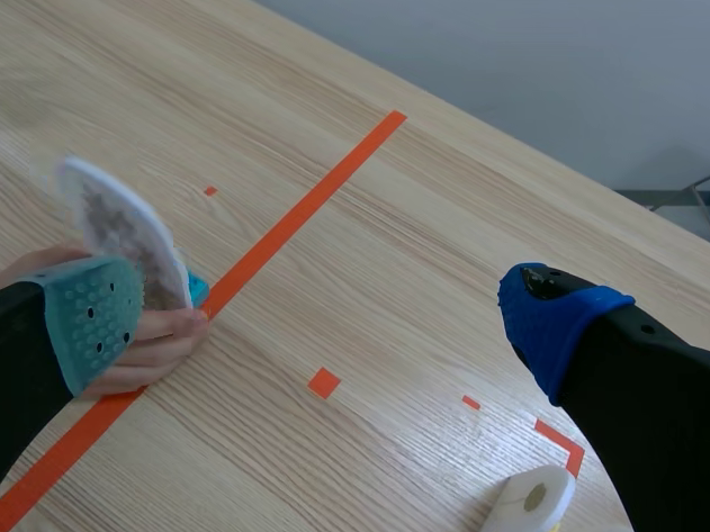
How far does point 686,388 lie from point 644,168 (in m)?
1.646

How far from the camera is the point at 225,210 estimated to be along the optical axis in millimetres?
418

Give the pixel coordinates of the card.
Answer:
(123, 232)

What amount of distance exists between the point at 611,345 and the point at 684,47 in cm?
131.4

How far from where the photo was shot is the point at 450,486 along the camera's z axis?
1.054ft

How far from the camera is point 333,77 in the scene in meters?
0.549

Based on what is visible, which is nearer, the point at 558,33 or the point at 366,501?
the point at 366,501

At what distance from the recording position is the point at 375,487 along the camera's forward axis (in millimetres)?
314

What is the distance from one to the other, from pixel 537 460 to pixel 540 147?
3.759 feet

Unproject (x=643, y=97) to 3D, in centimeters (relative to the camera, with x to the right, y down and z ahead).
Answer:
(76.5, -44.8, 114.2)

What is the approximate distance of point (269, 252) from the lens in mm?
402

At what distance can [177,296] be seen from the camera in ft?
0.986

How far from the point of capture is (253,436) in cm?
31.8

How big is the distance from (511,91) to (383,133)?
75.3 cm

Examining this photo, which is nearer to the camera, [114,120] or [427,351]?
[427,351]

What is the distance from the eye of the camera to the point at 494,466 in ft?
1.095

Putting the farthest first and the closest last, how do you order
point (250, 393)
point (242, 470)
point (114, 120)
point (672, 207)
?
point (672, 207) → point (114, 120) → point (250, 393) → point (242, 470)

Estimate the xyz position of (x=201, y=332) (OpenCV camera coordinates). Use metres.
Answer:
(-0.115, 0.050, 0.331)
